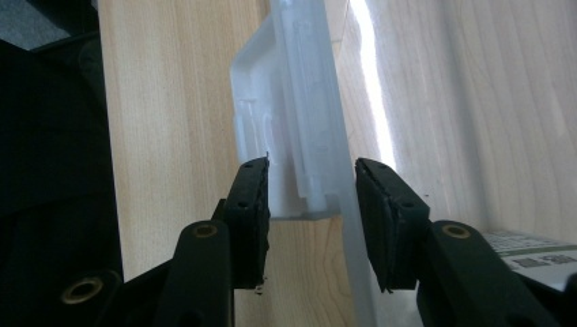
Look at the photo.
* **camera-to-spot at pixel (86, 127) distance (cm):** 24
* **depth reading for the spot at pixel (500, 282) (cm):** 5
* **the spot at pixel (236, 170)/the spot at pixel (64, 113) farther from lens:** spot at pixel (64, 113)
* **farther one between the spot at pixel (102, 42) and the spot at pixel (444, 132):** spot at pixel (102, 42)
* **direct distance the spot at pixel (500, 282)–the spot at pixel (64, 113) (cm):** 29
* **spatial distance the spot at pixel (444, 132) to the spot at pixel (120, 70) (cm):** 20
